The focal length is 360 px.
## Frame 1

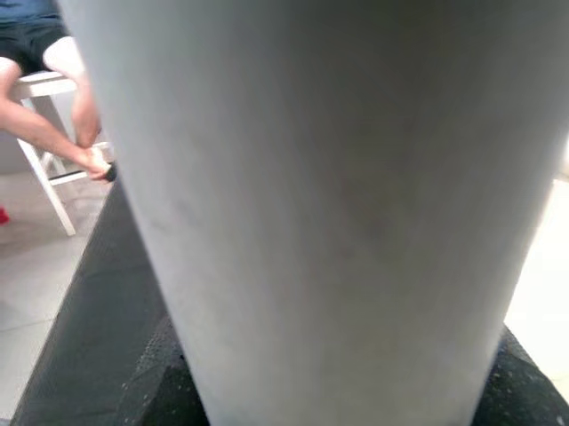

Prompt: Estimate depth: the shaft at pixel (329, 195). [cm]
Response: 4.2 centimetres.

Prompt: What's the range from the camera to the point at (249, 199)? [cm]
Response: 4.3 centimetres.

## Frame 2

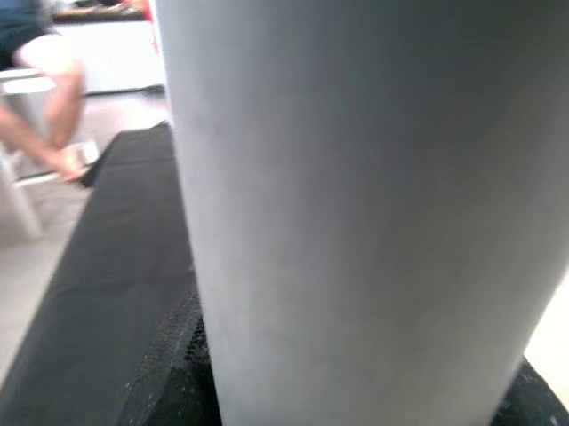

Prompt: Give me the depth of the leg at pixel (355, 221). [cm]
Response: 4.5 centimetres.

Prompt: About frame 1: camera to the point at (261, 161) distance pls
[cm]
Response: 4.1 centimetres.

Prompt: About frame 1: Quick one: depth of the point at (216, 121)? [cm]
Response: 3.9 centimetres.

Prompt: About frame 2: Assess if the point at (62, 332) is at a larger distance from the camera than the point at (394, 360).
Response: Yes.

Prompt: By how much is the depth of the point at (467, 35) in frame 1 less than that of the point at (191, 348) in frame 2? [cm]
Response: 3.1 centimetres.

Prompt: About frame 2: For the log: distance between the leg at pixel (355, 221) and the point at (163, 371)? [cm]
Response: 4.3 centimetres.

